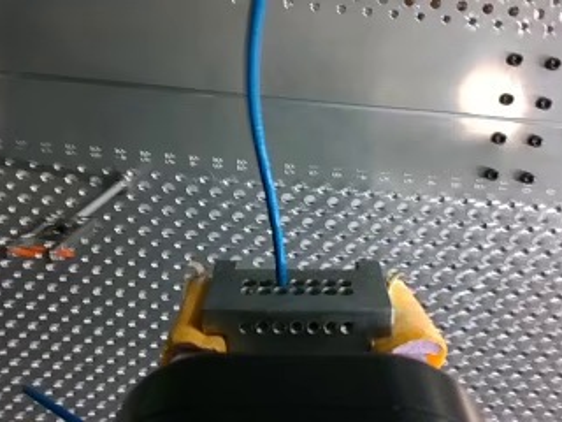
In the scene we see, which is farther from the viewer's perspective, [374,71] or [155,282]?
[155,282]

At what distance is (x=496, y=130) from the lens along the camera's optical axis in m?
0.43

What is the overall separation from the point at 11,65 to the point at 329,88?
24.9 cm

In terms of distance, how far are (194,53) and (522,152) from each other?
276 mm

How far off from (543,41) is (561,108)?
0.180 ft

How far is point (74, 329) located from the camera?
489mm

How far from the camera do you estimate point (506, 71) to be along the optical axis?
1.365ft

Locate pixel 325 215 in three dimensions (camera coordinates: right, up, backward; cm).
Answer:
(3.8, -0.4, -45.2)

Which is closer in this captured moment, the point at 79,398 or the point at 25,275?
the point at 25,275

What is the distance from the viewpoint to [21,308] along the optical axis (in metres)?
0.48

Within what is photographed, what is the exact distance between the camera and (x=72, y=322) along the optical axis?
48.4cm

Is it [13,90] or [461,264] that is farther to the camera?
[461,264]

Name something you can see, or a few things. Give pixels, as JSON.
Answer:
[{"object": "connector", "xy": [297, 299]}]

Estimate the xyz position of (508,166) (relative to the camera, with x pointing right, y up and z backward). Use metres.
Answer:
(0.188, 0.037, -0.437)

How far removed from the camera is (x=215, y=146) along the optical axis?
43.7 cm

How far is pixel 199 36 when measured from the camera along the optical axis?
1.354 ft

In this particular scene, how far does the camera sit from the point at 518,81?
418 mm

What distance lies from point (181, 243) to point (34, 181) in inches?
5.16
